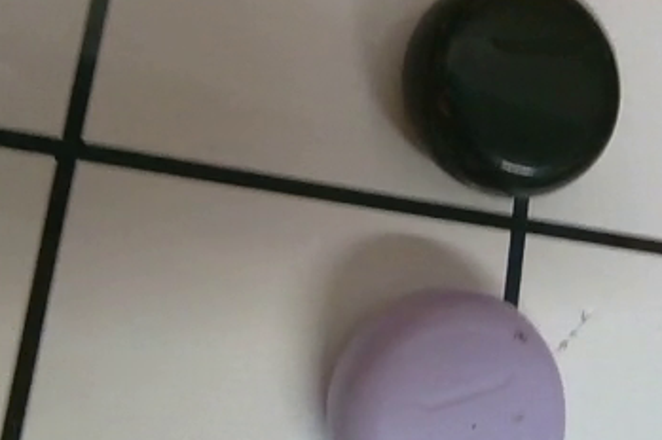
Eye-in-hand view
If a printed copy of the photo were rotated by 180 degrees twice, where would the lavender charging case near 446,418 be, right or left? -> right
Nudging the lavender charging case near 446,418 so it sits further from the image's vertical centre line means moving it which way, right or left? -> right
